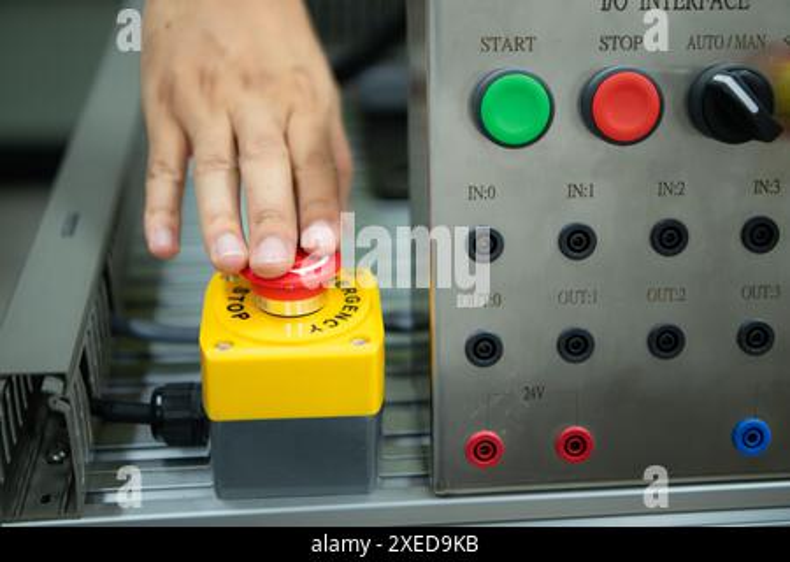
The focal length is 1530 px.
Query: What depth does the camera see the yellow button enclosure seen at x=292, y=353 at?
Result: Its depth is about 58.4 cm.
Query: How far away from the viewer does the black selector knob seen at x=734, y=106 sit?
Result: About 56.8 cm from the camera.
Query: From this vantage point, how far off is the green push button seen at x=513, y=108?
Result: 57.7 cm.
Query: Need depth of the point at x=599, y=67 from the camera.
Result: Roughly 58.0 cm from the viewpoint.
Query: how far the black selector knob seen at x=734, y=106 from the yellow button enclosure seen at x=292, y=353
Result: 19.0 cm
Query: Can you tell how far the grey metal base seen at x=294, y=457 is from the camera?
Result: Estimated at 60.9 cm.
